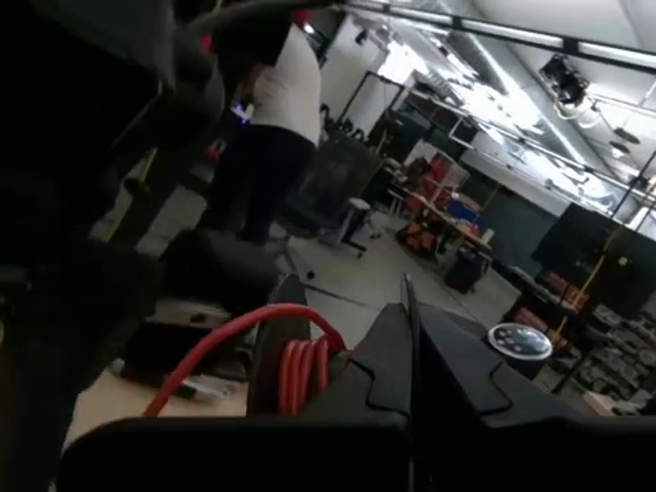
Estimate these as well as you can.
- distance from camera to point <353, 51>?
- 4.96 meters
- Tell me which of point <388, 274> and point <361, 299> sits nearer to the lens.
- point <361, 299>
- How far away does point <362, 64> sit from the point where this was shot?
- 4.97 meters
- Point <574, 171> — depth?
- 4.84 meters
- Estimate how far from the lens point <376, 364> is.
- 0.07 meters
- Give me the range from the camera to point <499, 190>.
- 5.19 meters
